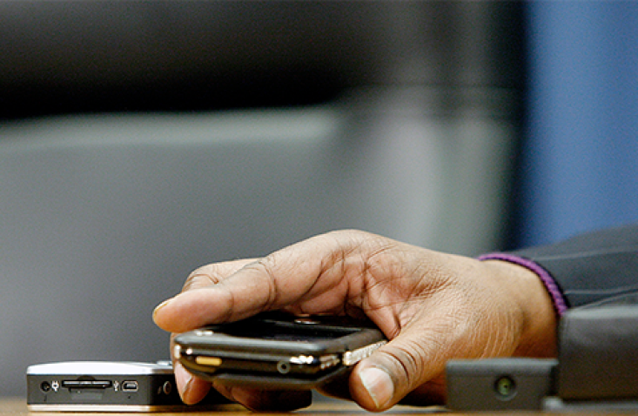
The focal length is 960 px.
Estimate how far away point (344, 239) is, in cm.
48.7
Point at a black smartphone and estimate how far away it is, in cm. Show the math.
Location: (277, 351)
Opposite edges: (174, 354), (385, 342)
Size in the image = sqrt((385 - 174)^2 + (354 - 342)^2) = 211 px
Actual size: about 8.2 cm
Distance = focal length * actual size / size in the image = 960 * 8.2 / 211 = 37.3 cm
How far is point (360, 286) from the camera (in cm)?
49.3
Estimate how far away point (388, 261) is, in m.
0.492
